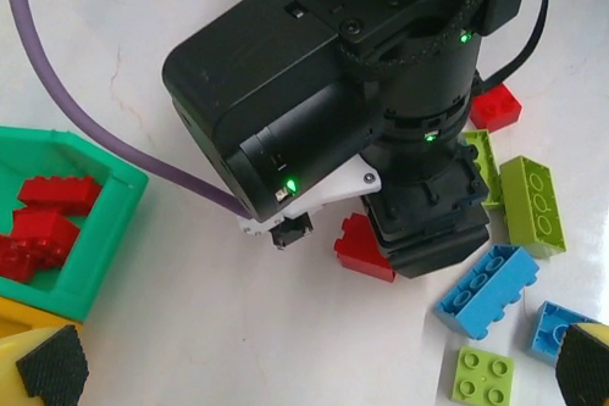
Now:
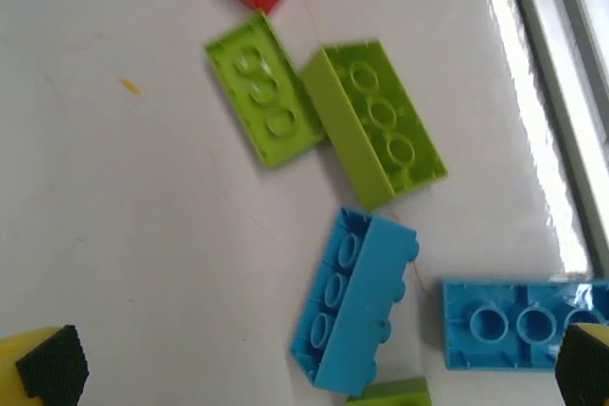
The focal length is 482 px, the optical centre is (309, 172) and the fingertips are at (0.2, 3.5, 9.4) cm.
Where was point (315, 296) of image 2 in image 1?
[462, 284]
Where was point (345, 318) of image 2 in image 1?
[480, 296]
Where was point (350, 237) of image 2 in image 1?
[498, 258]
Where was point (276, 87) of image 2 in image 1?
[480, 169]
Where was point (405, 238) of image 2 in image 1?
[532, 268]
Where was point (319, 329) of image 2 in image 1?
[461, 298]
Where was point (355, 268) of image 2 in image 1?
[495, 274]
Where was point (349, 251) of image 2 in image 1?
[495, 264]
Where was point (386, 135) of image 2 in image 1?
[538, 215]
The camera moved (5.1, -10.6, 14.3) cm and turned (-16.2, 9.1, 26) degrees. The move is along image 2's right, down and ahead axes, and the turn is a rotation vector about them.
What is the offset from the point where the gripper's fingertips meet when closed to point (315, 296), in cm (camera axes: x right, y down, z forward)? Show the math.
In image 1: (462, 284)
Lens distortion: small
Corrected for the turn = (462, 284) rotated by (16.2, -9.1, -26) degrees = (384, 91)
Disparity in y = 91 − 296 = -205 px
Pixels from centre = 91 − 172 = -81 px
Depth = (focal length × move down − pixels from centre × move ahead) ÷ disparity = (482 × (-10.6) − (-81) × 14.3) ÷ (-205) = (-5109.2 − (-1158.3)) ÷ (-205) = -3950.9 ÷ (-205) = 19.3 cm
Right of the camera = (x − centre x) × depth ÷ focal length = (315 − 309) × 19.3 ÷ 482 = 0.2 cm
Down from the camera = (y − centre y) × depth ÷ focal length = (296 − 172) × 19.3 ÷ 482 = 5.0 cm
From the fingertips = (right, down, depth) − fingertips = (0.2, 5.0, 19.3) − (0.2, 3.5, 9.4) = (0.0, 1.5, 9.9) cm
Is that point where the fingertips would close? no
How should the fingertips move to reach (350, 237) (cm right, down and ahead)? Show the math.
In image 1: (498, 258)
Lens distortion: small
Corrected for the turn = (498, 258) rotated by (16.2, -9.1, -26) degrees = (405, 53)
Disparity in y = 53 − 237 = -184 px
Pixels from centre = 53 − 172 = -119 px
Depth = (focal length × move down − pixels from centre × move ahead) ÷ disparity = (482 × (-10.6) − (-119) × 14.3) ÷ (-184) = (-5109.2 − (-1701.7)) ÷ (-184) = -3407.5 ÷ (-184) = 18.5 cm
Right of the camera = (x − centre x) × depth ÷ focal length = (350 − 309) × 18.5 ÷ 482 = 1.6 cm
Down from the camera = (y − centre y) × depth ÷ focal length = (237 − 172) × 18.5 ÷ 482 = 2.5 cm
From the fingertips = (right, down, depth) − fingertips = (1.6, 2.5, 18.5) − (0.2, 3.5, 9.4) = (1.4, -1.0, 9.1) cm
Is that point where the fingertips would close? no
